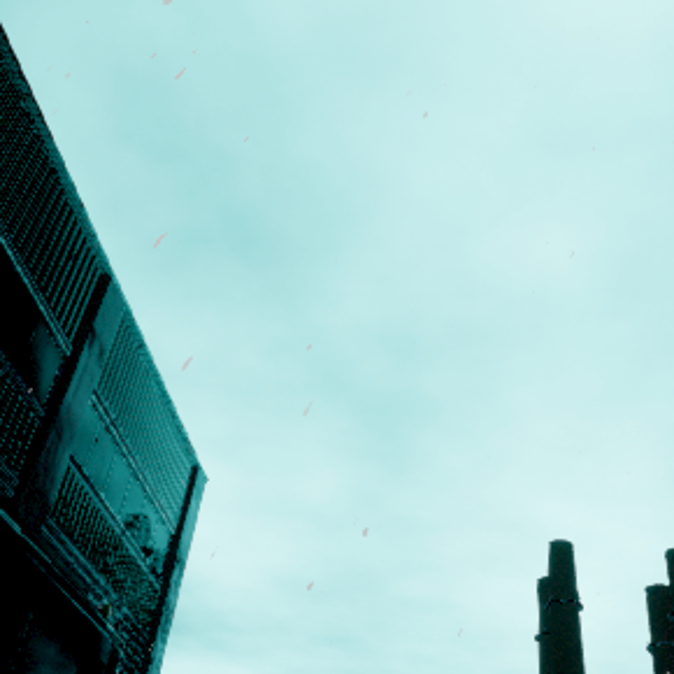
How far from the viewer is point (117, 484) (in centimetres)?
1759

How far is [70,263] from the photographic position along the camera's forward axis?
15433mm

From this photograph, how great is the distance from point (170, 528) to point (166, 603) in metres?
2.14

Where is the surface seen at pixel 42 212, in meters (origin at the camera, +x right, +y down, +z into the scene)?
(-5.78, -2.34, 14.42)

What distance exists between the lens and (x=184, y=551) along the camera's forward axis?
21.3 metres

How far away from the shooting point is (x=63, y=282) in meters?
15.1

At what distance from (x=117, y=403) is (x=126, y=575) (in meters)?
4.39

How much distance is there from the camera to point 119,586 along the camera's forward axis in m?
17.3

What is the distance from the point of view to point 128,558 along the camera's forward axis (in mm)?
17854

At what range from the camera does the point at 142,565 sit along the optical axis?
18705 millimetres

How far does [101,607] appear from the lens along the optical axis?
15.9 m

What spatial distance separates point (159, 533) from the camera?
2019cm

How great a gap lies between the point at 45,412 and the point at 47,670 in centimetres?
1025

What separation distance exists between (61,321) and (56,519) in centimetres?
406

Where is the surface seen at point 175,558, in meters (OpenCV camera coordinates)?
(-4.75, 6.48, 20.54)

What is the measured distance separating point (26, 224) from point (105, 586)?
8434mm

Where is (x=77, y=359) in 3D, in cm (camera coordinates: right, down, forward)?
(-549, 52, 1520)
